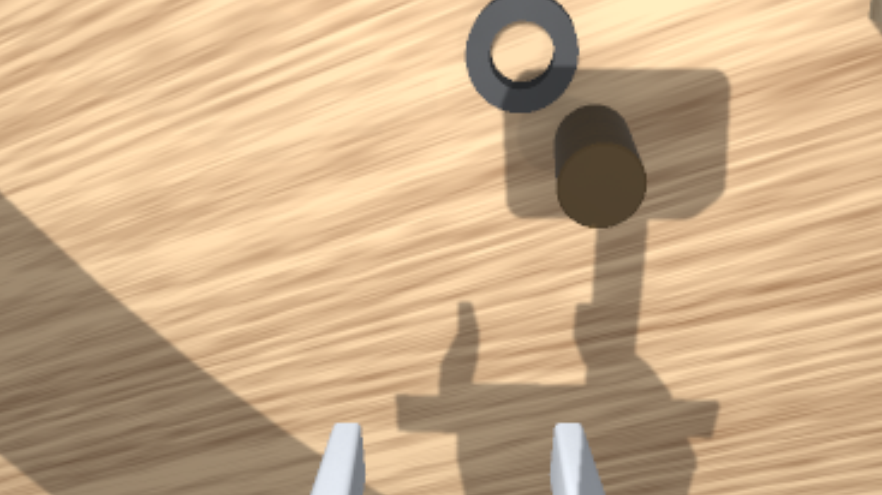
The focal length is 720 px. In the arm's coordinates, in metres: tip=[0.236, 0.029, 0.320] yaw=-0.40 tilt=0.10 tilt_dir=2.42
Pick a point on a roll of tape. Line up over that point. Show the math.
Roll of tape: at (541, 82)
Where the gripper would land: (504, 133)
Error right in the picture ≈ 0.019 m
Error up in the picture ≈ 0.031 m
Picture right, in the arm's axes = (cos(yaw), sin(yaw)) = (cos(-0.40), sin(-0.40)) = (0.921, -0.389)
Picture up, in the arm's axes = (-sin(yaw), cos(yaw)) = (0.389, 0.921)
Move = error right × picture right + error up × picture up = 0.019 × (0.921, -0.389) + 0.031 × (0.389, 0.921) = (0.030, 0.021) m
Goal = tip + move = (0.236, 0.029) + (0.030, 0.021) = (0.266, 0.050) m
Length of the move = √(0.030² + 0.021²) = 0.037 m
Lined up before moving (within 0.02 m)? 0.037 ≥ 0.02, so no
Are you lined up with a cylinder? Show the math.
Cylinder: at (597, 167)
Where the gripper would land: (504, 133)
Error right in the picture ≈ 0.044 m
Error up in the picture ≈ 0.006 m (measured in the arm's xy plane; from this camera angle, the point appears below the landing spot)
Picture right, in the arm's axes = (cos(yaw), sin(yaw)) = (cos(-0.40), sin(-0.40)) = (0.921, -0.389)
Picture up, in the arm's axes = (-sin(yaw), cos(yaw)) = (0.389, 0.921)
Move = error right × picture right + error up × picture up = 0.044 × (0.921, -0.389) + 0.006 × (0.389, 0.921) = (0.043, -0.012) m
Goal = tip + move = (0.236, 0.029) + (0.043, -0.012) = (0.279, 0.017) m
Length of the move = √(0.043² + (-0.012)²) = 0.045 m
Lined up (within 0.02 m)? 0.045 ≥ 0.02, so no
